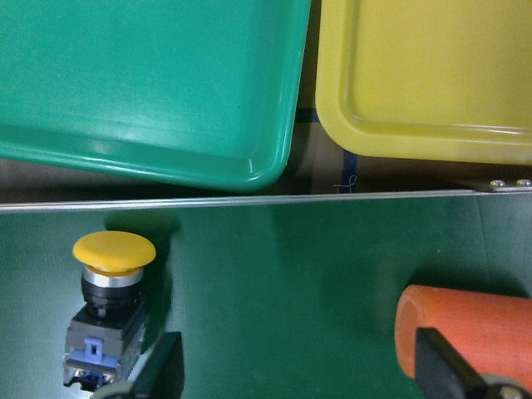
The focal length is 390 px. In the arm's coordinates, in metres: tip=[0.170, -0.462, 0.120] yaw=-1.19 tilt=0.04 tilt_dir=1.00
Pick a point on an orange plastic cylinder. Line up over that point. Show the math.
Orange plastic cylinder: pixel (488, 326)
Going straight down, the gripper lands at: (291, 296)
Gap right in the picture ~ 0.097 m
Gap up in the picture ~ -0.011 m
Picture right, in the arm's axes = (cos(yaw), sin(yaw)) = (cos(-1.19), sin(-1.19)) = (0.372, -0.928)
Picture up, in the arm's axes = (-sin(yaw), cos(yaw)) = (0.928, 0.372)
Move = gap right * picture right + gap up * picture up = 0.097 * (0.372, -0.928) + (-0.011) * (0.928, 0.372) = (0.026, -0.094) m
Goal = tip + move = (0.170, -0.462) + (0.026, -0.094) = (0.196, -0.556) m
Distance to move = sqrt(0.026**2 + (-0.094)**2) = 0.098 m
Lined up before the move (within 0.02 m)? 0.098 >= 0.02, so no
